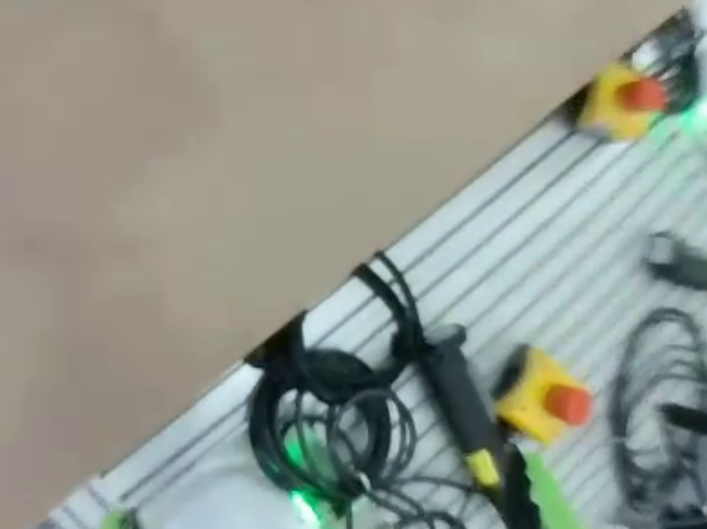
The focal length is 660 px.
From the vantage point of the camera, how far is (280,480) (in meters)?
0.550

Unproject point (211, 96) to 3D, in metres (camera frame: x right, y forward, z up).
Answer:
(-0.095, 0.431, 0.115)

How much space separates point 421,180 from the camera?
493 millimetres

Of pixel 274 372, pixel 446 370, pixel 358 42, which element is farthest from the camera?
pixel 446 370

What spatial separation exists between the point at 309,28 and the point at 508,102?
0.569 feet

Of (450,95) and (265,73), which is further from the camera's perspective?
(450,95)

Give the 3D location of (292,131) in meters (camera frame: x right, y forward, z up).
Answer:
(-0.041, 0.454, 0.093)

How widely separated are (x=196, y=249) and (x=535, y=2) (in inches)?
13.84

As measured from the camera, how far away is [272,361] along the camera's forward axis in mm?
567

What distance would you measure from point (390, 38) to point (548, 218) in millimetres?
312

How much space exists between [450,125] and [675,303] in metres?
0.468

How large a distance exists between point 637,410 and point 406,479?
344 mm

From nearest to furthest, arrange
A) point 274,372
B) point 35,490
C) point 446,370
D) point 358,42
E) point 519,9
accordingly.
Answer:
point 35,490 < point 358,42 < point 519,9 < point 274,372 < point 446,370

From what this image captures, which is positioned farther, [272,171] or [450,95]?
[450,95]

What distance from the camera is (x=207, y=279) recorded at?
438mm

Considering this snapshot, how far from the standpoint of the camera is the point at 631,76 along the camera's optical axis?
2.162 ft

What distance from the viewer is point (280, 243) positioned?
456 millimetres

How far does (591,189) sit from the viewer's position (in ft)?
2.366

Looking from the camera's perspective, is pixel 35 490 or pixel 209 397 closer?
pixel 35 490

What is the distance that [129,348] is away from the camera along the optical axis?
42.1 cm

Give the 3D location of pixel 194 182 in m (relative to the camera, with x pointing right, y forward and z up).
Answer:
(-0.105, 0.431, 0.056)

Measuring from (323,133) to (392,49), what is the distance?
86mm

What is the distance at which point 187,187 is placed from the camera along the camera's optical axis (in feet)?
1.409
